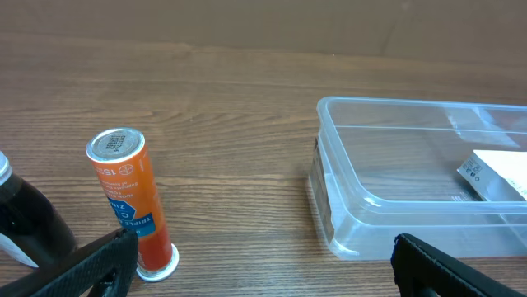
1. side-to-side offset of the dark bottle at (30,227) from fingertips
5.9 inches to the left
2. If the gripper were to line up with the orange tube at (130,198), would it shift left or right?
left
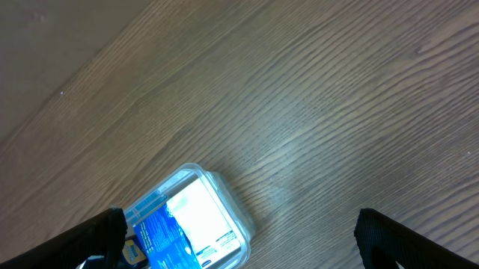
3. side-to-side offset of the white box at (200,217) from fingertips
2.0 inches to the left
